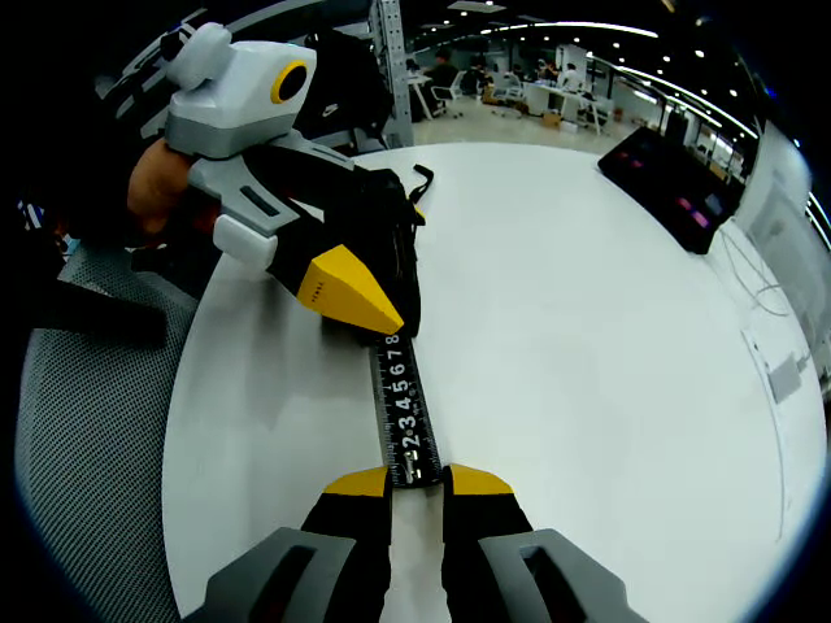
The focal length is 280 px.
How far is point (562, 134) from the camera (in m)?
2.515
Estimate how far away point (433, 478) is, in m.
0.106
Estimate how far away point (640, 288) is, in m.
0.178
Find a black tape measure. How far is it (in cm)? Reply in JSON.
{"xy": [408, 444], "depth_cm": 11.5}
